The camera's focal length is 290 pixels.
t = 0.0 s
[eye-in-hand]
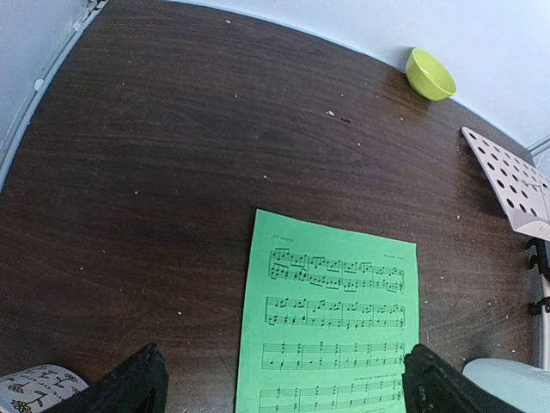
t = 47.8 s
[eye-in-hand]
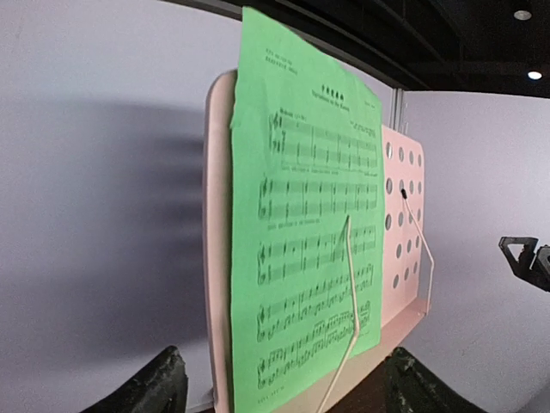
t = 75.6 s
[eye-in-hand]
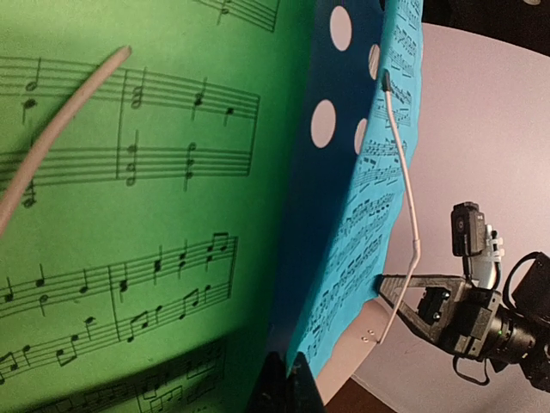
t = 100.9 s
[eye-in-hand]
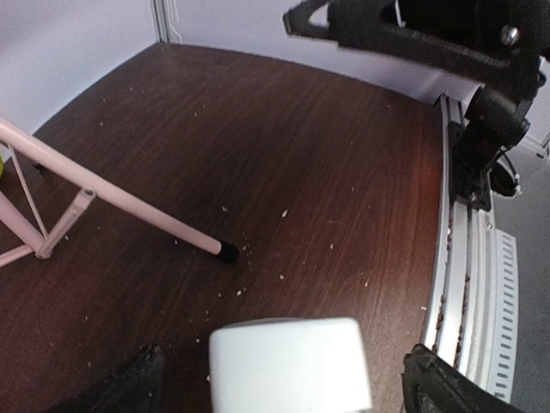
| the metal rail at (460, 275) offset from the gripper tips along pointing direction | 17 cm. |
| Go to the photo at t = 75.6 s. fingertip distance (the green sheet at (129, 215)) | 7 cm. |
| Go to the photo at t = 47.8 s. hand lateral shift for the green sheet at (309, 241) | Right by 2 cm. |
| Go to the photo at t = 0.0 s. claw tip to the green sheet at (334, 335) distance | 19 cm. |
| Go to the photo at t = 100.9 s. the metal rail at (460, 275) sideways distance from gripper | Right by 20 cm. |
